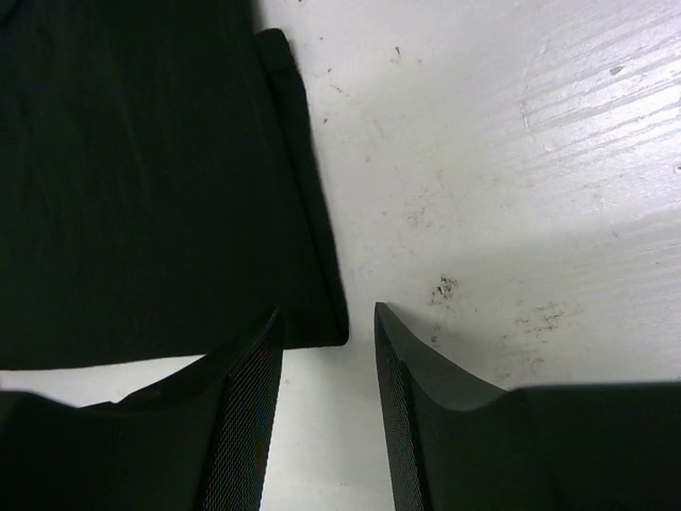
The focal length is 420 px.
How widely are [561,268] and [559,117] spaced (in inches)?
1.65

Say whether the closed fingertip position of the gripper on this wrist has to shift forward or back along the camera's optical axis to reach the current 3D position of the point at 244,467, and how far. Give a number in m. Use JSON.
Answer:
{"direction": "back", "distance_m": 0.060}

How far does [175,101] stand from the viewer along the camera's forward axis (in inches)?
7.92

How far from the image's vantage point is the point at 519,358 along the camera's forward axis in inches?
4.99

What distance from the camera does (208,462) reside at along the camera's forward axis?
0.067m

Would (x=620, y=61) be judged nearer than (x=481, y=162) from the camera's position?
Yes

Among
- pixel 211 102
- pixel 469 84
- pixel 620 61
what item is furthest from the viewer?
pixel 211 102

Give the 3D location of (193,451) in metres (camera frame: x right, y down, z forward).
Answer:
(-0.022, 0.028, 0.061)

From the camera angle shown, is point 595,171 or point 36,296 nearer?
point 595,171

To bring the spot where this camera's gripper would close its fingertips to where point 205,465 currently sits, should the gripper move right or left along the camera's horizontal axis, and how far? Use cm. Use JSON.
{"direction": "left", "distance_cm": 1.7}

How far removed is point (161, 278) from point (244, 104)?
106mm

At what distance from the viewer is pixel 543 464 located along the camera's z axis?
30 mm

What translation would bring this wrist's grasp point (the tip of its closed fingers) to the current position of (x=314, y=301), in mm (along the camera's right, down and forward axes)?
(-6, -2, 17)

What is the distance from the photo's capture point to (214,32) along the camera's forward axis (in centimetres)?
18.0

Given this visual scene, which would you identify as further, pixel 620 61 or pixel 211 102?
pixel 211 102

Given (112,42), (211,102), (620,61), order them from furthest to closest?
(112,42)
(211,102)
(620,61)

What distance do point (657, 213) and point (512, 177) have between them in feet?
0.121

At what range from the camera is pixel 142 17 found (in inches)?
8.22

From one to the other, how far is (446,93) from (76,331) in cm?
28.8

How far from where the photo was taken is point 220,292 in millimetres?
198

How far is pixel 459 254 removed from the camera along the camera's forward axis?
134 millimetres

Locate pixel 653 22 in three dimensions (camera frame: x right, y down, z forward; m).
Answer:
(0.076, -0.057, 0.101)

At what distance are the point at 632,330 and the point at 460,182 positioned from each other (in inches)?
2.46

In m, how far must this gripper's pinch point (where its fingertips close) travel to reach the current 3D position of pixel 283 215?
0.046

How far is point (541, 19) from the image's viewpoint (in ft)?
0.373

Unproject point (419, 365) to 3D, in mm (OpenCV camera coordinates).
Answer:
(17, 23, 90)
